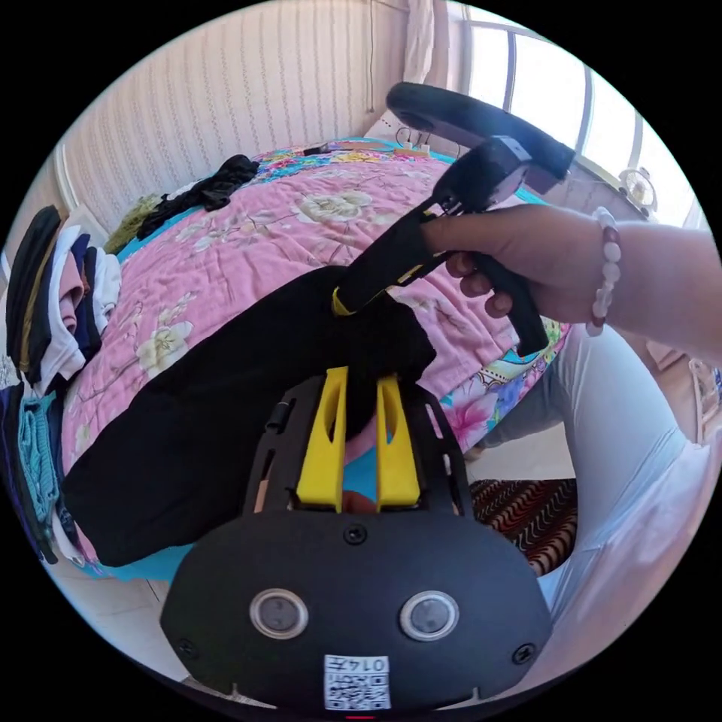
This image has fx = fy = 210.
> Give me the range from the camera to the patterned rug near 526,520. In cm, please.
27.3 cm
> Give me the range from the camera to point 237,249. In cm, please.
34.4 cm
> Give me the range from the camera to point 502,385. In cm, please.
25.9 cm
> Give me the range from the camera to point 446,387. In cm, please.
22.2 cm
